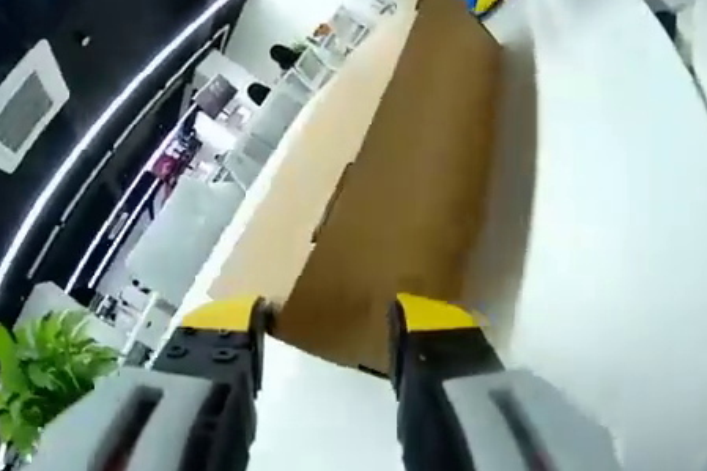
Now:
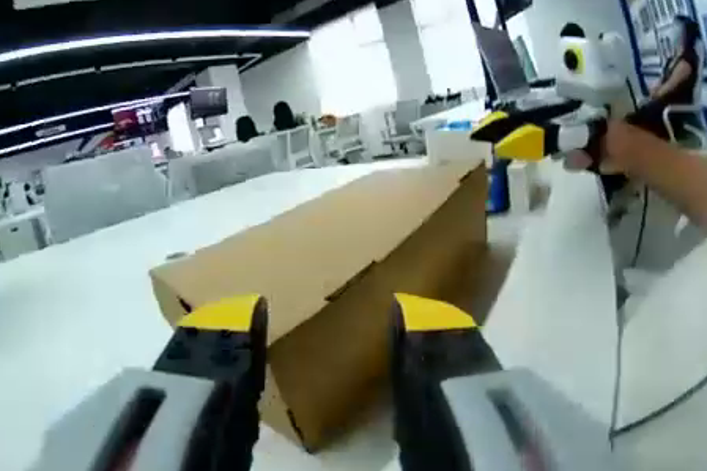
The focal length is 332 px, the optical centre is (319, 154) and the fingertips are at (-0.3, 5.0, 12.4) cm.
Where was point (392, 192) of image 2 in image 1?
[362, 69]
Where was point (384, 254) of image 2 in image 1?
[358, 148]
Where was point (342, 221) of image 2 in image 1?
[331, 132]
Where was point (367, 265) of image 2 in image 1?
[342, 173]
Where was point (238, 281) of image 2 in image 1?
[261, 261]
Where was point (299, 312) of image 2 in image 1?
[300, 270]
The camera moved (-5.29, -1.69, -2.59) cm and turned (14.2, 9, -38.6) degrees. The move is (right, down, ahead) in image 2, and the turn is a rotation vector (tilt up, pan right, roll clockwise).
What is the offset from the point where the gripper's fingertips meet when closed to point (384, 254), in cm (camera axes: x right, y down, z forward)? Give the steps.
Match in image 1: (358, 148)
Lens distortion: small
With the camera's turn undone = (358, 148) rotated by (-14.2, -9, 38.6) degrees = (277, 235)
Parallax in x = 277 - 384 = -107 px
Pixels from centre = 277 - 319 = -42 px
Depth = (focal length * move right - pixels from centre * move ahead) / parallax = (332 * (-5.29) - (-42) * (-2.59)) / (-107) = (-1756.28 - 108.78) / (-107) = -1865.06 / (-107) = 17.4 cm
Right of the camera ~ 3.6 cm
Down from the camera ~ 5.5 cm
From the fingertips = (right, down, depth) - fingertips = (3.6, 5.5, 17.4) - (-0.3, 5.0, 12.4) = (3.9, 0.5, 5.0) cm
Would closing now pinch that exact spot? no
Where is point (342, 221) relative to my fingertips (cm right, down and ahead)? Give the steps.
Match in image 1: (331, 132)
Lens distortion: small
With the camera's turn undone = (331, 132) rotated by (-14.2, -9, 38.6) degrees = (266, 204)
Parallax in x = 266 - 342 = -76 px
Pixels from centre = 266 - 319 = -53 px
Depth = (focal length * move right - pixels from centre * move ahead) / parallax = (332 * (-5.29) - (-53) * (-2.59)) / (-76) = (-1756.28 - 137.27) / (-76) = -1893.55 / (-76) = 24.9 cm
Right of the camera = (x - centre x) * depth / focal length = (342 - 319) * 24.9 / 332 = 1.7 cm
Down from the camera = (y - centre y) * depth / focal length = (221 - 154) * 24.9 / 332 = 5.0 cm
From the fingertips = (right, down, depth) - fingertips = (1.7, 5.0, 24.9) - (-0.3, 5.0, 12.4) = (2.0, 0.0, 12.5) cm
Would closing now pinch that exact spot? no
